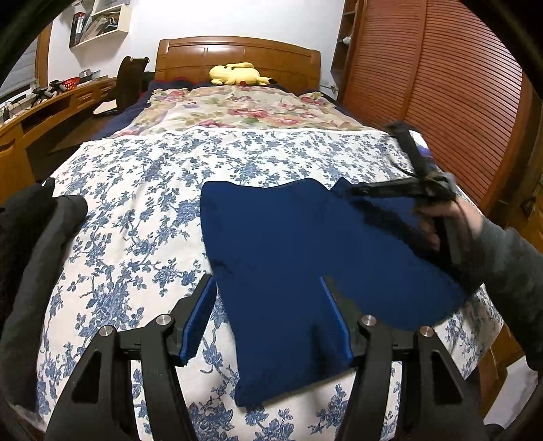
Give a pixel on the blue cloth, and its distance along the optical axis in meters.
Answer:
(287,244), 0.258 meters

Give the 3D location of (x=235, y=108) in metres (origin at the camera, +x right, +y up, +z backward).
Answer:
(-0.153, 0.586, -0.901)

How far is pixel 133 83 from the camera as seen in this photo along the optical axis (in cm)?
82.1

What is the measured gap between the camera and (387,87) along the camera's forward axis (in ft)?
2.969

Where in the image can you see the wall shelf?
(98, 25)

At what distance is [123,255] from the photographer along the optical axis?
23.5 cm

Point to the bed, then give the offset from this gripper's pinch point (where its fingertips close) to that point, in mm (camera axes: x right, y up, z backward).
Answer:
(142, 190), offset (-231, 104, -205)

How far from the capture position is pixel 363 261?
248 mm

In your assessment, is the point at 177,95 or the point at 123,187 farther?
the point at 177,95

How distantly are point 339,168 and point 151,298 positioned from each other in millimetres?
508

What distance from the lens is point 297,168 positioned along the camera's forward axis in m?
0.474

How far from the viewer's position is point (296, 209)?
31.0 centimetres

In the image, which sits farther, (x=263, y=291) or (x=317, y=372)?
(x=263, y=291)

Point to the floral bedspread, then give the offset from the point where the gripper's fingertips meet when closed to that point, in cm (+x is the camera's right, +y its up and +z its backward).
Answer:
[142, 211], offset (-20.3, 6.2, -16.7)

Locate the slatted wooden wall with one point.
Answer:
(441, 101)

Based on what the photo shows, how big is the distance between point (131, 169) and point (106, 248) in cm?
23.0

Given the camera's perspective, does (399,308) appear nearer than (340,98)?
Yes

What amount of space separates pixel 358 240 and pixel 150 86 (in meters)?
1.599

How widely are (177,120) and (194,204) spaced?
21.76 inches

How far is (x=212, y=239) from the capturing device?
25.4cm

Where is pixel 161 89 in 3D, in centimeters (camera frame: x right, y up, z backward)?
(-72.3, 95.1, -106.7)

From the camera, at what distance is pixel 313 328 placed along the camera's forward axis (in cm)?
17.4

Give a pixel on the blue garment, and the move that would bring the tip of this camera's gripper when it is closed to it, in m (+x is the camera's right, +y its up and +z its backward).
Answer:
[298,258], offset (0.038, -0.001, -0.112)
